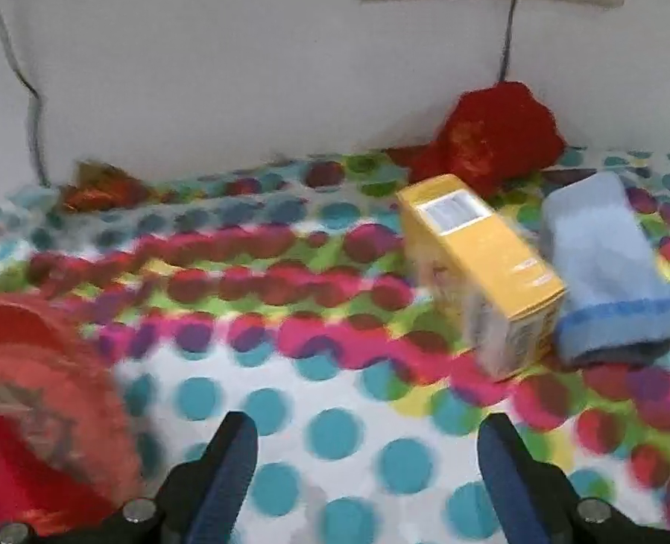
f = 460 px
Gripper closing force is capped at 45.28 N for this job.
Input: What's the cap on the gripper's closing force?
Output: 45.28 N
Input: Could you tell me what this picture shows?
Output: A dark two-fingered gripper reaches over a dotted cloth holding a yellow box, a folded light blue cloth and several reddish items, with a plain pale wall behind.
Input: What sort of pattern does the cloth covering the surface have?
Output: It has colourful polka dots, with teal ones on white and overlapping bands of pink, green and yellow.
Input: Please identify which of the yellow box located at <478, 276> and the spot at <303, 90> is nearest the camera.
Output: the yellow box located at <478, 276>
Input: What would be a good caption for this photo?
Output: A gripper's view of assorted household items on a brightly spotted cloth.
